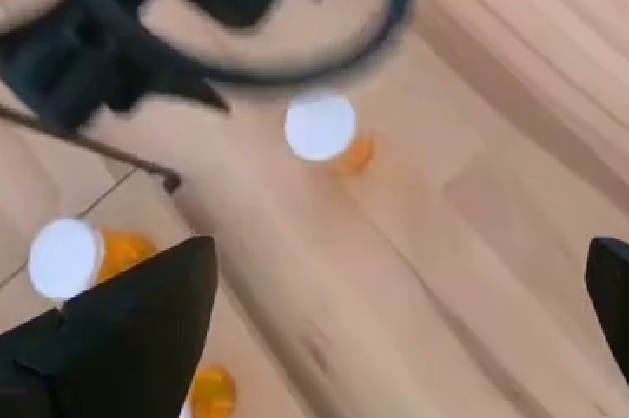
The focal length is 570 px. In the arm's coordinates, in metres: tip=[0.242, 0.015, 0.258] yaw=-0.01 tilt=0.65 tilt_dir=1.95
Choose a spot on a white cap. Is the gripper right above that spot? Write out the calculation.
White cap: at (68, 247)
Spot straight below the gripper: (486, 284)
Error right in the picture ≈ -0.221 m
Error up in the picture ≈ 0.017 m
Picture right, in the arm's axes = (cos(yaw), sin(yaw)) = (cos(-0.01), sin(-0.01)) = (1.000, -0.010)
Picture up, in the arm's axes = (-sin(yaw), cos(yaw)) = (0.010, 1.000)
Move = error right * picture right + error up * picture up = -0.221 * (1.000, -0.010) + 0.017 * (0.010, 1.000) = (-0.221, 0.019) m
New position = tip + move = (0.242, 0.015) + (-0.221, 0.019) = (0.021, 0.034) m
Distance to move = sqrt((-0.221)^2 + 0.019^2) = 0.222 m
Lined up (within 0.02 m)? 0.222 >= 0.02, so no
